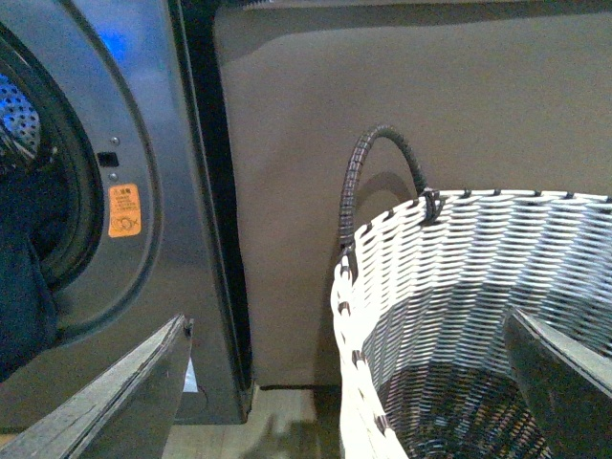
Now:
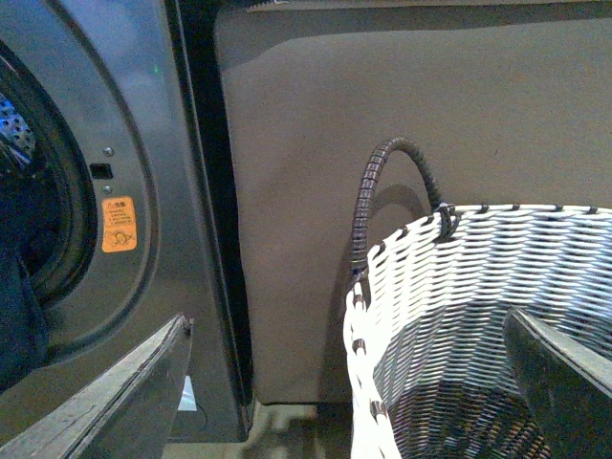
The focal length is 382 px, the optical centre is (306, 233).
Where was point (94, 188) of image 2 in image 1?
[101, 176]
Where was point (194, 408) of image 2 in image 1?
[196, 390]
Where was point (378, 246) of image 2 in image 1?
[365, 225]
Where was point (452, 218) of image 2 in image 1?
[437, 202]
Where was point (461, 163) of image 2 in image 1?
[447, 152]
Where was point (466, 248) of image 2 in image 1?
[451, 231]
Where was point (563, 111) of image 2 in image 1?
[542, 102]
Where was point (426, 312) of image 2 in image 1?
[414, 292]
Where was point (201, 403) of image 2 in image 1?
[202, 384]
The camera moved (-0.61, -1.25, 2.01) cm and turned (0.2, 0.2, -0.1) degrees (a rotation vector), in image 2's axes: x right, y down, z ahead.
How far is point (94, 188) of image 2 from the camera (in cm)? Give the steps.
Same point in image 1: (101, 176)
Lens distortion: small
Corrected for the turn = (101, 176) rotated by (-0.2, -0.2, 0.1) degrees = (99, 177)
Disparity in y = 177 − 188 = -11 px
Pixels from centre = 177 − 233 = -56 px
Depth = (focal length × move down − pixels from centre × move ahead) / disparity = (382 × (-1.25) − (-56) × 2.01) / (-11) = (-477.5 − (-112.56)) / (-11) = -364.94 / (-11) = 33.2 cm
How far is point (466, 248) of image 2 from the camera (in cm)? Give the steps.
Same point in image 1: (451, 231)
Lens distortion: small
Corrected for the turn = (451, 231) rotated by (-0.2, -0.2, 0.1) degrees = (449, 233)
Disparity in x = 449 − 466 = -17 px
Pixels from centre = 449 − 306 = 143 px
Depth = (focal length × move right − pixels from centre × move ahead) / disparity = (382 × (-0.61) − 143 × 2.01) / (-17) = (-233.02 − 287.43) / (-17) = -520.45 / (-17) = 30.6 cm
